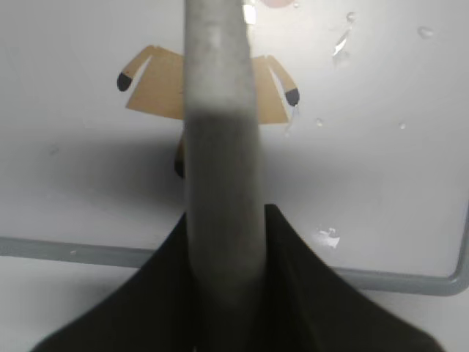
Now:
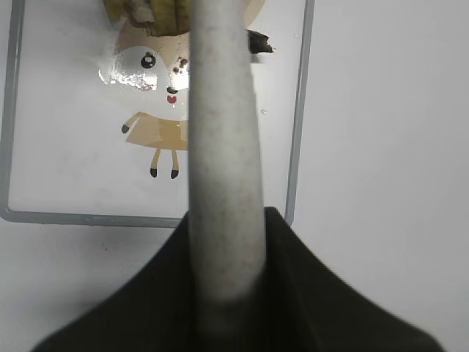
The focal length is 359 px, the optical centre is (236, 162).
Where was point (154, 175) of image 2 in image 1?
[181, 174]
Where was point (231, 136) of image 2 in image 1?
moved
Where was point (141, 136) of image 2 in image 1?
[153, 95]
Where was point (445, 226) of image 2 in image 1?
out of view
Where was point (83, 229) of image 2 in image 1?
[66, 260]
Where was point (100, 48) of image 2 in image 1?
out of view
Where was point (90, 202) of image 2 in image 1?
[70, 219]
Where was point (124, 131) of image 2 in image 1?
[122, 87]
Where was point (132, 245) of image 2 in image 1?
hidden
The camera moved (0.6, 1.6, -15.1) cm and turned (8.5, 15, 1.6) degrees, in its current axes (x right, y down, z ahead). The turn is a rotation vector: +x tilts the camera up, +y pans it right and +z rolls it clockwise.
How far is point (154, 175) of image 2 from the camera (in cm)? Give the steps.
Match in image 1: (181, 174)
Lens distortion: small
Corrected for the turn = (181, 174) rotated by (-8.5, -15, -1.6) degrees = (77, 235)
Parallax in x = 77 − 154 = -77 px
Pixels from centre = 77 − 236 = -159 px
Depth = (focal length × move right − pixels from centre × move ahead) ÷ parallax = (359 × 0.6 − (-159) × (-15.1)) ÷ (-77) = (215.4 − 2400.9) ÷ (-77) = -2185.5 ÷ (-77) = 28.4 cm
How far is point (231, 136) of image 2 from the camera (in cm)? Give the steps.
Match in image 1: it moved, so can't triangulate
Depth by eye ≈ 8.8 cm
